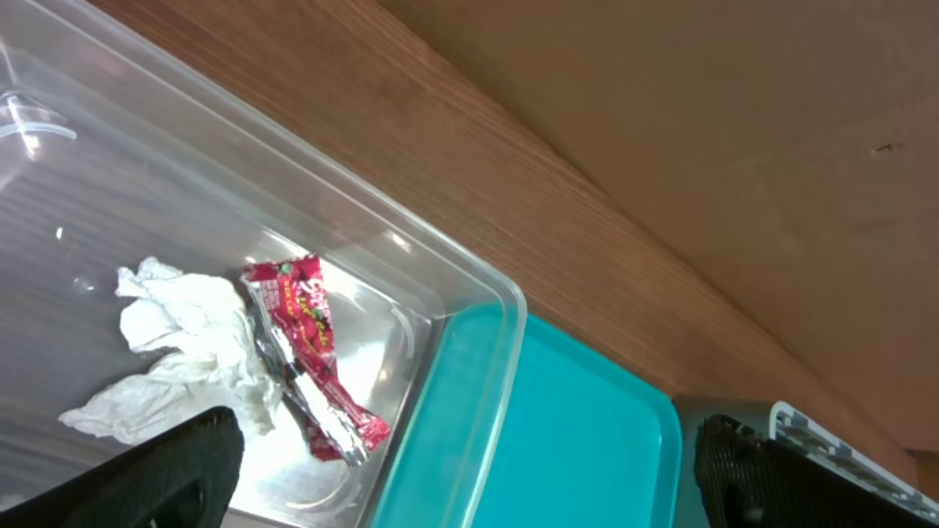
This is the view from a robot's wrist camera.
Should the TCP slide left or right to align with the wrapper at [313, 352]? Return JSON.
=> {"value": "left"}
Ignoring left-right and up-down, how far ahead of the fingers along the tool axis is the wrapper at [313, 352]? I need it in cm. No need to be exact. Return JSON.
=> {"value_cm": 16}
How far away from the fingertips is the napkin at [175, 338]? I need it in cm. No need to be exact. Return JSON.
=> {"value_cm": 24}
